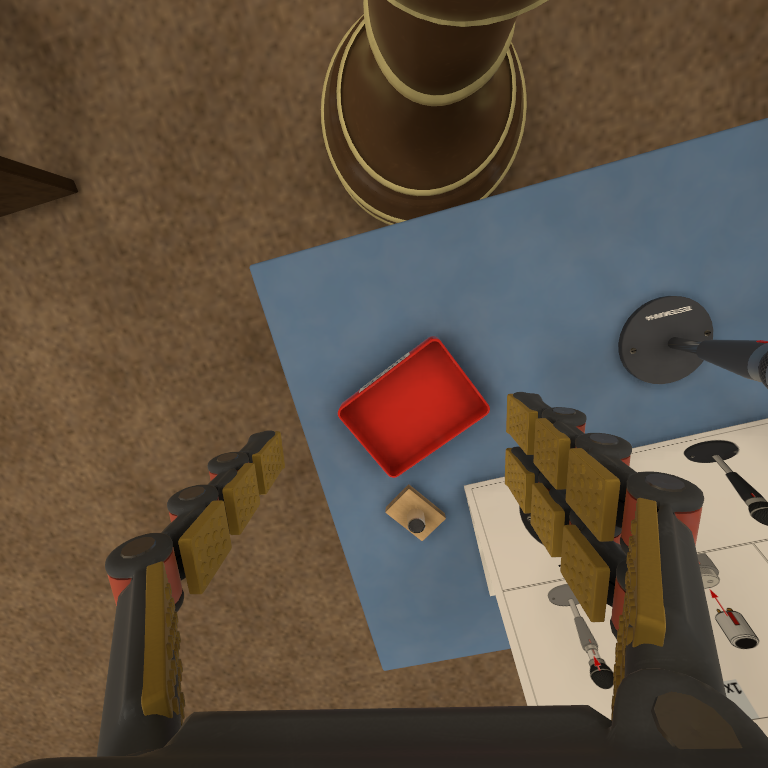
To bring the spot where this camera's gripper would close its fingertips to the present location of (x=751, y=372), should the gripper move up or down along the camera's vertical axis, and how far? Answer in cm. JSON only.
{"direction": "up", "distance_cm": 4.1}

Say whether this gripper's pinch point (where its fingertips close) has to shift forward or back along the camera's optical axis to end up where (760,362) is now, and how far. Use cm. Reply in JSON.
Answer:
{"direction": "forward", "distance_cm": 16.5}

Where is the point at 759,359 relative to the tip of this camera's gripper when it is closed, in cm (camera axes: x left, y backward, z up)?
(-32.5, -17.0, 5.2)

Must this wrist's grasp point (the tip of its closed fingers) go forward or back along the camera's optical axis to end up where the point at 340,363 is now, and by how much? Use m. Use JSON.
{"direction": "forward", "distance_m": 0.335}

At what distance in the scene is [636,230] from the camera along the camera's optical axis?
0.45m

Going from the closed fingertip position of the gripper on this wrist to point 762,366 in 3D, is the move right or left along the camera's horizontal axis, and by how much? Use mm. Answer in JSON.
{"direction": "right", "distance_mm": 318}

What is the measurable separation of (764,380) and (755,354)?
0.093 ft

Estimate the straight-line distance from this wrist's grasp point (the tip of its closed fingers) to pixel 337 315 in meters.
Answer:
0.35

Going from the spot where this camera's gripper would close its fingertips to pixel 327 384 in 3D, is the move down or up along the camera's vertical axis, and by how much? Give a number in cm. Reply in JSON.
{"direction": "up", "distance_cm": 3.0}

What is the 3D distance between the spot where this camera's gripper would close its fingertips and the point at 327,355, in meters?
0.35

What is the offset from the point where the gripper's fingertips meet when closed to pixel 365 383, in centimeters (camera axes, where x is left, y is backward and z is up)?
(2.9, -34.1, 3.2)

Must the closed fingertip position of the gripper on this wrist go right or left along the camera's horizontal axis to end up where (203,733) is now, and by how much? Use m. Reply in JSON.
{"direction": "left", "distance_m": 0.026}

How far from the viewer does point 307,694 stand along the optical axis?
5.570ft

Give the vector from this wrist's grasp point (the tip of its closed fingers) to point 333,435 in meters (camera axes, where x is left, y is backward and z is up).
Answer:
(0.073, -0.361, -0.040)

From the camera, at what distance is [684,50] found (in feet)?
3.50

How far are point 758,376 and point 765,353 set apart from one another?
2.2 centimetres

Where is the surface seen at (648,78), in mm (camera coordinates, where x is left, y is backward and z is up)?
(-750, -1087, 866)

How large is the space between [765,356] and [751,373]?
0.03m

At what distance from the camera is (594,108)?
43.67 inches

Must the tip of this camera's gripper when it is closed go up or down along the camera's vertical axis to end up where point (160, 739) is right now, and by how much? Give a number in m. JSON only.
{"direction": "down", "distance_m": 0.025}
